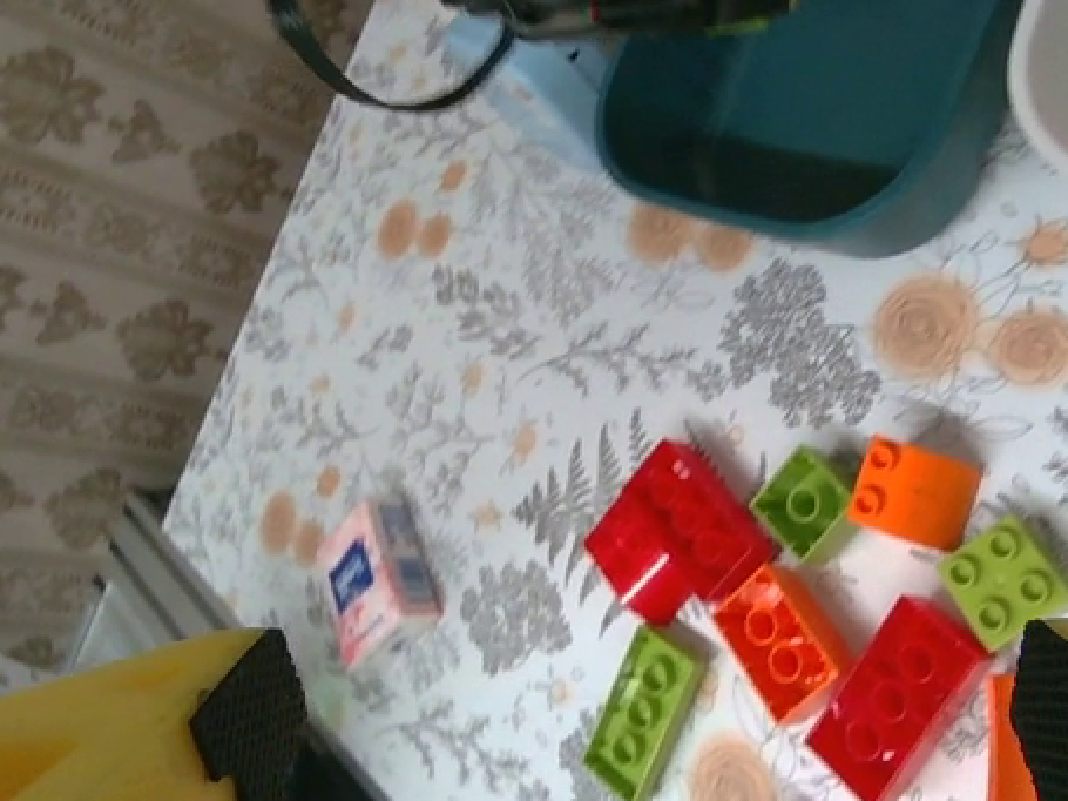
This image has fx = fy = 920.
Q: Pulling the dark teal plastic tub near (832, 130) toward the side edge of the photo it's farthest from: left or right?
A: left
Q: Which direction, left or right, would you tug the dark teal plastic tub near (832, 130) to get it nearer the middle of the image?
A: left
